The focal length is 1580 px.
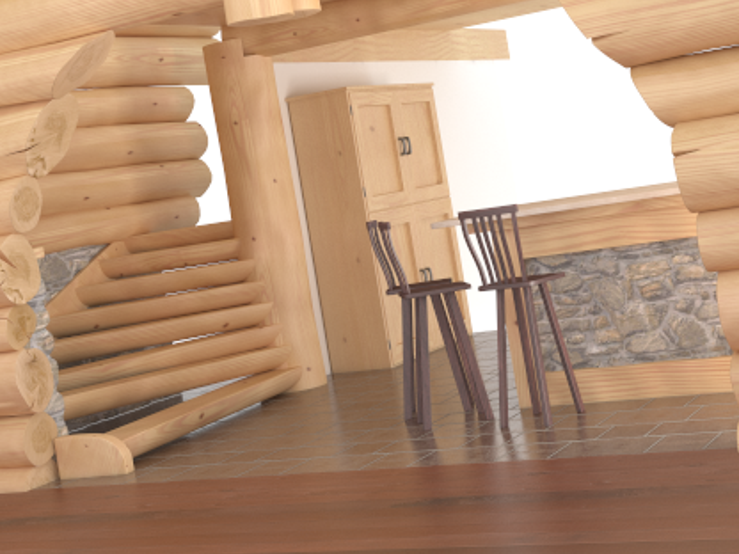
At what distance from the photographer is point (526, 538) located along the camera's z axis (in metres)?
6.76

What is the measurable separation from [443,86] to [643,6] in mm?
8867

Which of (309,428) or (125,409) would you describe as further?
(125,409)

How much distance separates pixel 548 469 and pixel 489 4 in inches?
188

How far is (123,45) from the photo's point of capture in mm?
13406

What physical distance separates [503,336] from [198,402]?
2.85 meters

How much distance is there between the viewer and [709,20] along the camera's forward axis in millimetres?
7703

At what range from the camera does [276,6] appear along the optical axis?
877 centimetres

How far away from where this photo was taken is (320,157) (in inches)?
529

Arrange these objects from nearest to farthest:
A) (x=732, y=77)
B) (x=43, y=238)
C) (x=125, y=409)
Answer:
1. (x=732, y=77)
2. (x=43, y=238)
3. (x=125, y=409)

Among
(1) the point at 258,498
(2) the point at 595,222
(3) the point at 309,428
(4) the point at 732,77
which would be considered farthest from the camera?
(3) the point at 309,428

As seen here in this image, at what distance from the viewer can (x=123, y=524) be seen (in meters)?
8.37

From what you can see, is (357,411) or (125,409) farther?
(125,409)

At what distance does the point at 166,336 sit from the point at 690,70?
18.5 feet

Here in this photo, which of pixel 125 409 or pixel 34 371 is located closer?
pixel 34 371

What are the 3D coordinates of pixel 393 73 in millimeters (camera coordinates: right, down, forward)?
(235, -2011, 15549)

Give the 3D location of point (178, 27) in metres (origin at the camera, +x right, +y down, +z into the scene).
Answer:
(-1.75, -2.29, 14.31)

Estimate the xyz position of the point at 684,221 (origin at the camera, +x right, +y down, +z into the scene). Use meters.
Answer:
(1.88, -0.34, 9.62)

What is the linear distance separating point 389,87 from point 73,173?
2995mm

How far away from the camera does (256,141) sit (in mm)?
12739

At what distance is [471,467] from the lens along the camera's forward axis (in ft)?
27.9

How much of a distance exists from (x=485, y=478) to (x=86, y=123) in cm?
611

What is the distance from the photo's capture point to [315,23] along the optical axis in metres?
12.4
